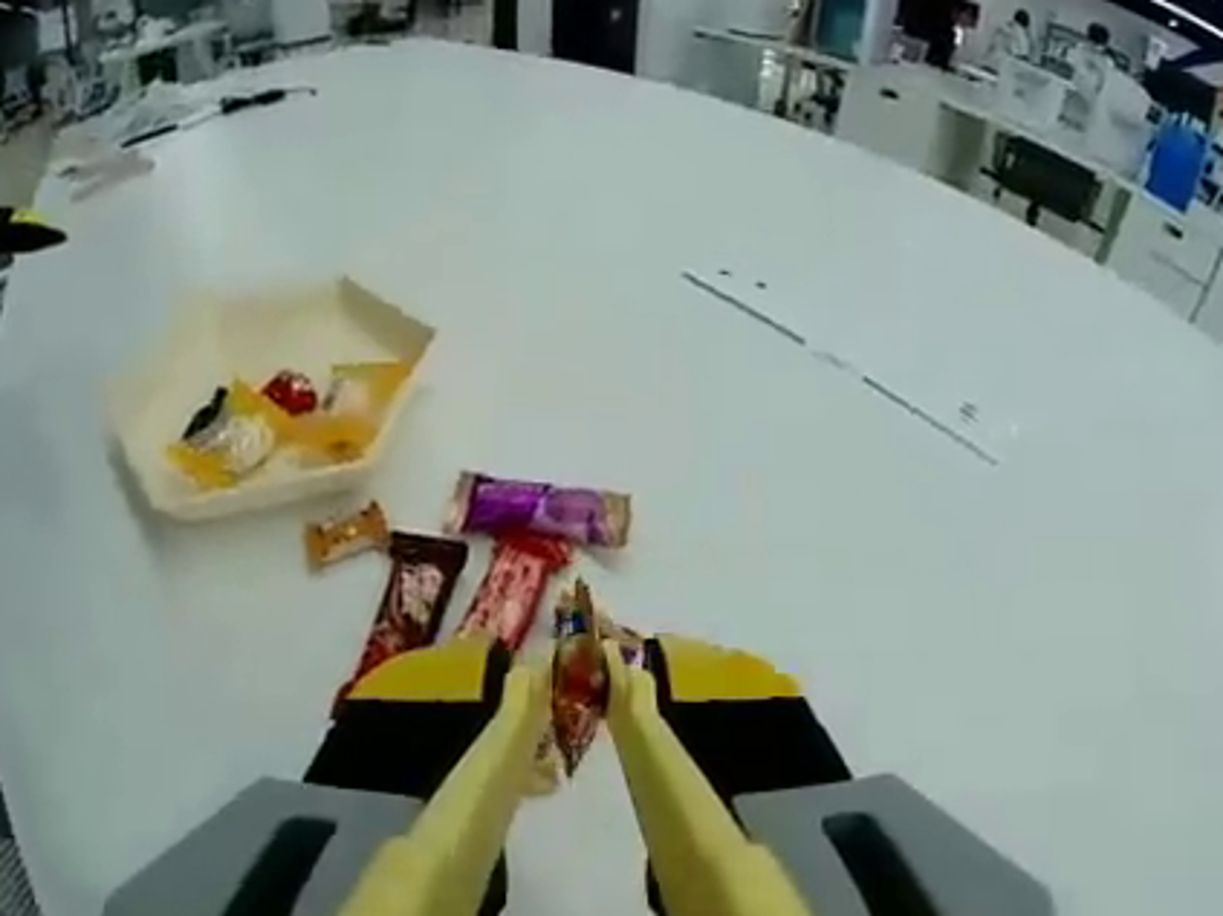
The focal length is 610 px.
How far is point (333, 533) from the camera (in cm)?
27.3
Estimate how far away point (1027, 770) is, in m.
0.180
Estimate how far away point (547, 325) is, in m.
0.437
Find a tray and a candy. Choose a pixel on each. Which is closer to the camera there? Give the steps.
Tray: at (305, 327), depth ≈ 40.9 cm
Candy: at (490, 504), depth ≈ 28.8 cm
Comparison: 28.8 < 40.9
Closer to the camera: candy
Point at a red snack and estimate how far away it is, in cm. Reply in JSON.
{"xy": [504, 611], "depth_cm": 24.4}
